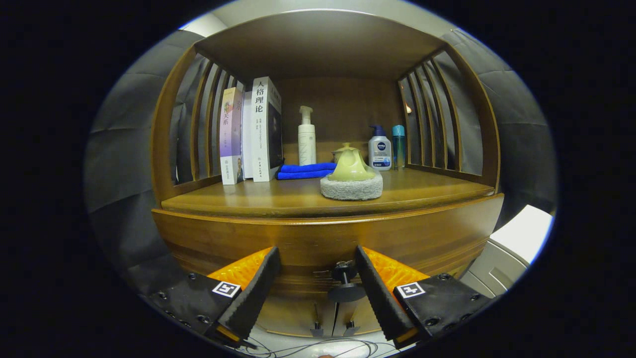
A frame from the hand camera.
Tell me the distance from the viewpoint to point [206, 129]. I'd estimate 0.27 meters.
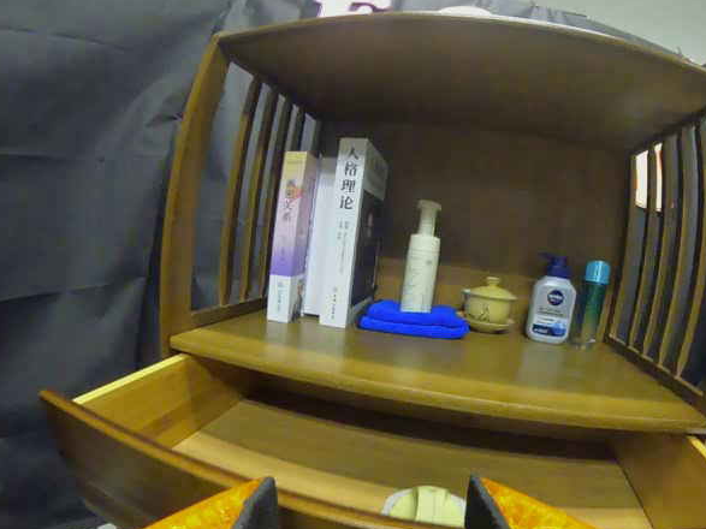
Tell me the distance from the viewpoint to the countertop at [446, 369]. I'd estimate 0.35 meters.
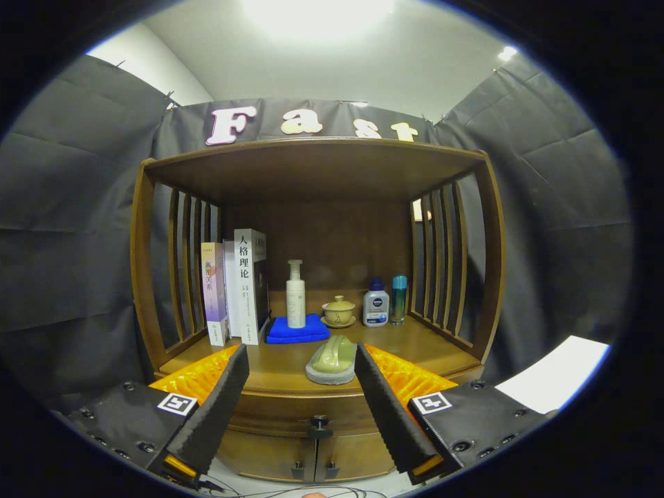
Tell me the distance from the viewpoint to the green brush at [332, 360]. I'd estimate 0.29 meters.
